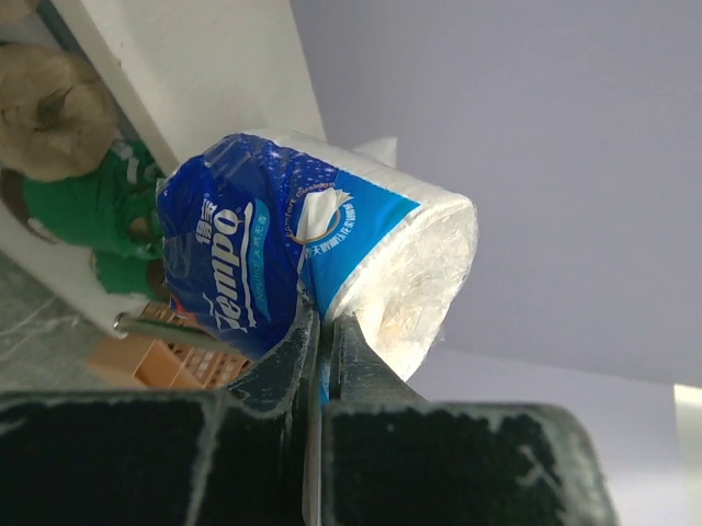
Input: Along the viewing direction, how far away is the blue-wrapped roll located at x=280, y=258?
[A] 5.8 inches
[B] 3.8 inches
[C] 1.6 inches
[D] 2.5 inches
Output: [A] 5.8 inches
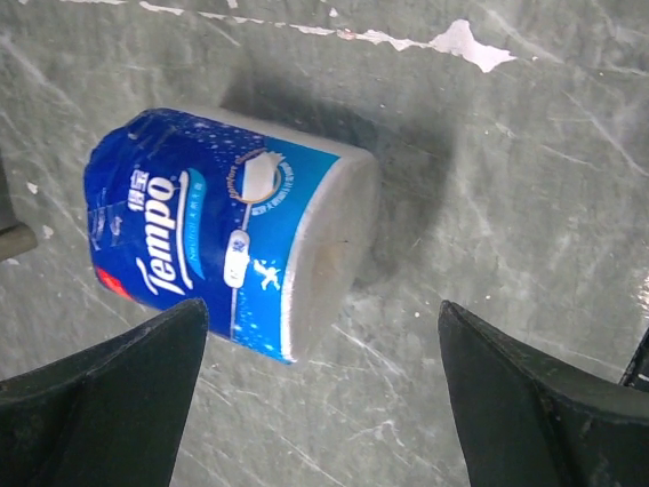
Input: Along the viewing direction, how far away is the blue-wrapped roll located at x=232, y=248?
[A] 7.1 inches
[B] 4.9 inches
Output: [A] 7.1 inches
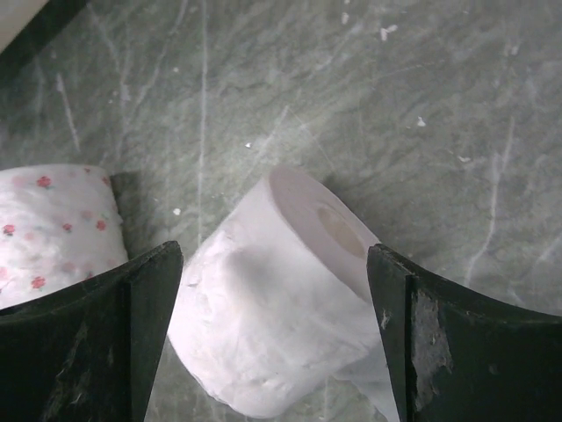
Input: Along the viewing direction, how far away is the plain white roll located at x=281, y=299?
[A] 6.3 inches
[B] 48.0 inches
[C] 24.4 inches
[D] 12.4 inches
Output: [A] 6.3 inches
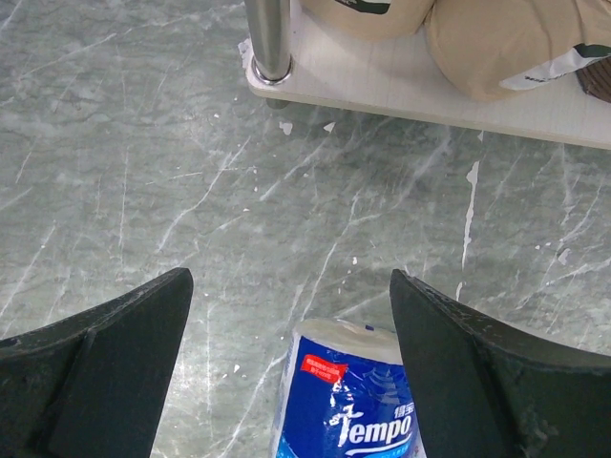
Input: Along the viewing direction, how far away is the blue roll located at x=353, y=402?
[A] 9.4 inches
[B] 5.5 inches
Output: [A] 9.4 inches
